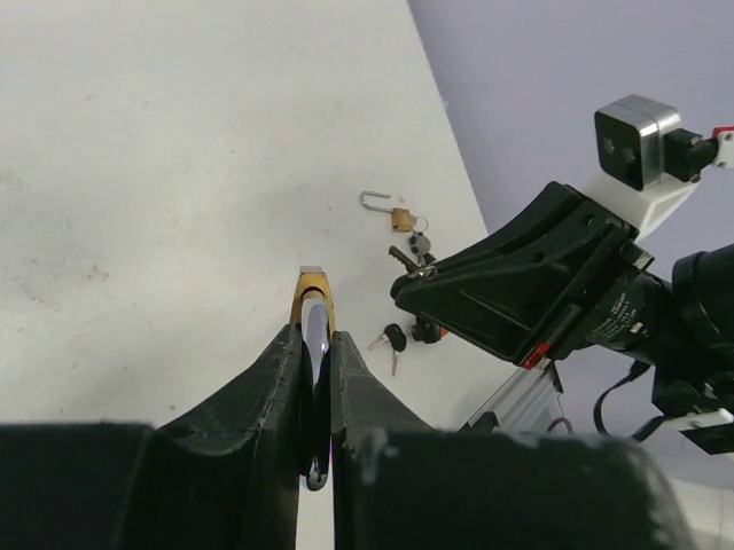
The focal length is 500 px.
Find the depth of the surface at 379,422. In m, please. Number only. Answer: 0.079
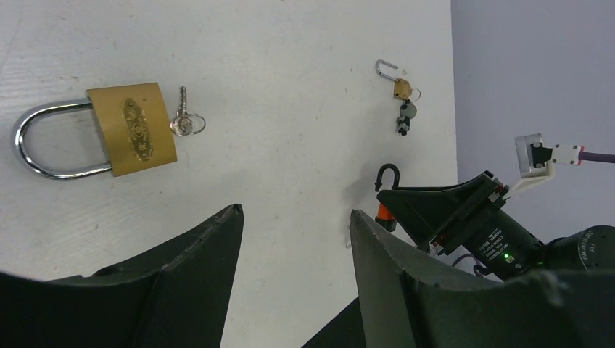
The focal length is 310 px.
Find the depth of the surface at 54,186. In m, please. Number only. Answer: 0.227
